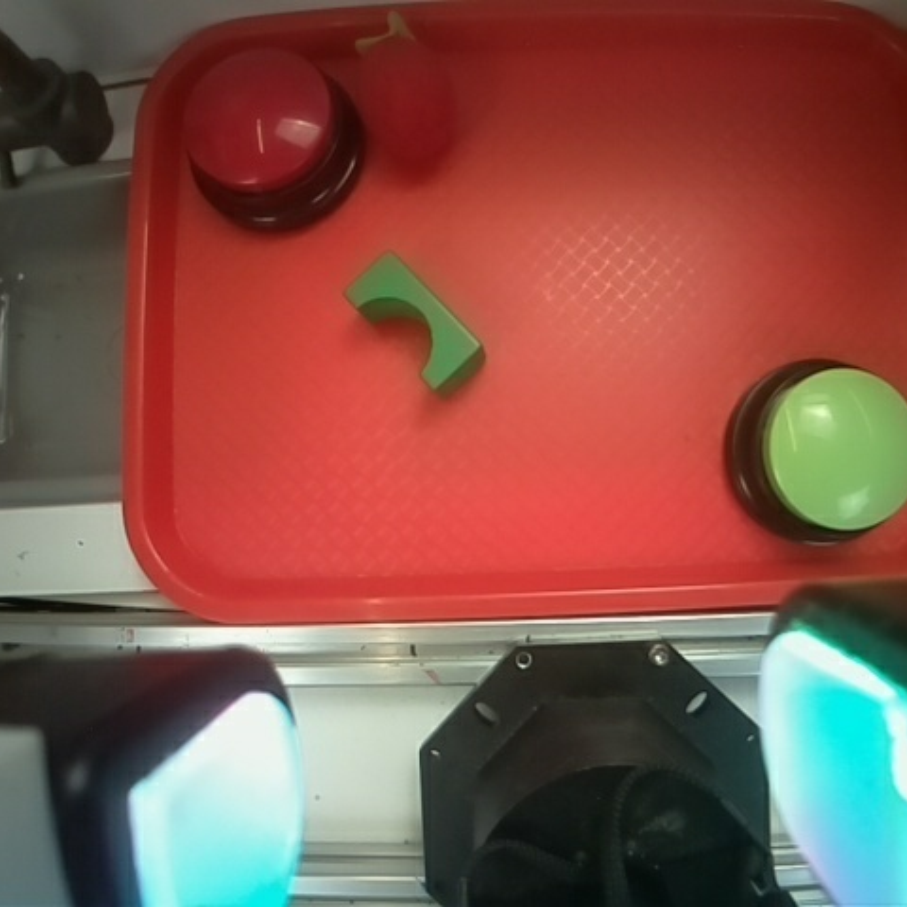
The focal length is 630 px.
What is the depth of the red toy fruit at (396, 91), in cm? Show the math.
True size ≈ 4.4 cm
Endpoints: (359, 98), (450, 83)
Size in the image = √((450 - 359)² + (98 - 83)²) = 92 px
Distance = focal length × true size / size in the image = 630 × 4.4 / 92 = 30.1 cm
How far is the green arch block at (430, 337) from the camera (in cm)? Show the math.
True size ≈ 6.6 cm
Endpoints: (367, 269), (467, 377)
Size in the image = √((467 - 367)² + (377 - 269)²) = 147 px
Distance = focal length × true size / size in the image = 630 × 6.6 / 147 = 28.3 cm
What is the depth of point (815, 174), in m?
0.309
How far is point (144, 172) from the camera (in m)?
0.299
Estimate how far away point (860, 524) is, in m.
0.262
